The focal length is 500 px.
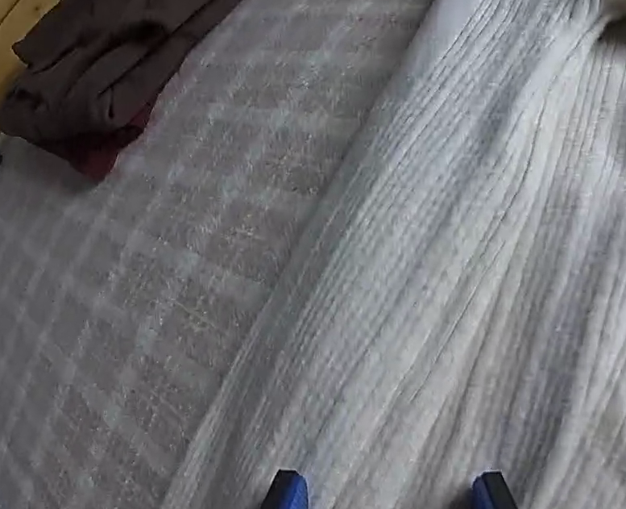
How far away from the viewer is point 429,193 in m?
0.15

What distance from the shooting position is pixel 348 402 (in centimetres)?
13.2

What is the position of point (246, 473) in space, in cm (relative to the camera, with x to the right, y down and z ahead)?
(-2.2, 6.7, 14.2)

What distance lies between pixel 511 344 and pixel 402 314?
0.03 metres

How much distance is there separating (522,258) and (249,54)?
0.627 ft

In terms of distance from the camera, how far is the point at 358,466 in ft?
0.41

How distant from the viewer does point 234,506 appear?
14.0 cm

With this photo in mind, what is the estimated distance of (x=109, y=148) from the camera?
28.5 cm

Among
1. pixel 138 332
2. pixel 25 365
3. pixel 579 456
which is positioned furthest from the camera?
pixel 25 365

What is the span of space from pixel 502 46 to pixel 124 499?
0.754ft

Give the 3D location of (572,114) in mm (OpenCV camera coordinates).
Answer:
(83, -50, 144)

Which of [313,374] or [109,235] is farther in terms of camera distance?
[109,235]

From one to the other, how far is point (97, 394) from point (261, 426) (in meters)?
0.11

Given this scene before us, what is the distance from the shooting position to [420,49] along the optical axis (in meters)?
0.18

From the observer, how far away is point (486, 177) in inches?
5.60

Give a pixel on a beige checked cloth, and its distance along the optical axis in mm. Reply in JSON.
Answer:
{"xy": [161, 269], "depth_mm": 214}

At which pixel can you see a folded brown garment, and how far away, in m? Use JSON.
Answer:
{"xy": [129, 35], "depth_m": 0.276}

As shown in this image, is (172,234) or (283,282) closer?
(283,282)

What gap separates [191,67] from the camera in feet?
0.93
